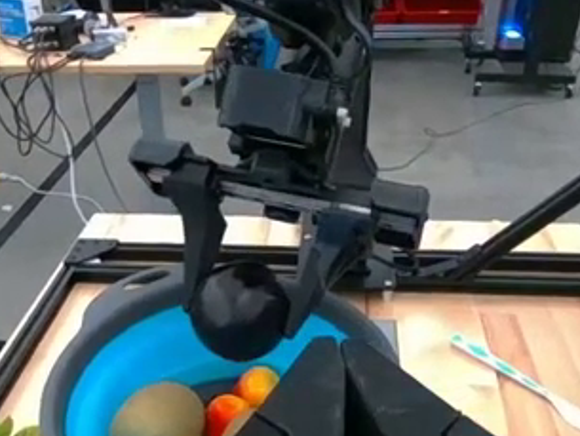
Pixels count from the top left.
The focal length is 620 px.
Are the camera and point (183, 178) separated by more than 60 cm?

no

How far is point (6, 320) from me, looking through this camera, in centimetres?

Point (6, 320) sits about 214.0 cm away.

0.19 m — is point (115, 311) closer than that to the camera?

no

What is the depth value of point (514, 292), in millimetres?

Maybe 796 mm.

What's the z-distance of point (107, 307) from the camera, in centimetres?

Somewhere near 39.6 cm.

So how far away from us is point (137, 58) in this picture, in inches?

Maybe 81.4 in.

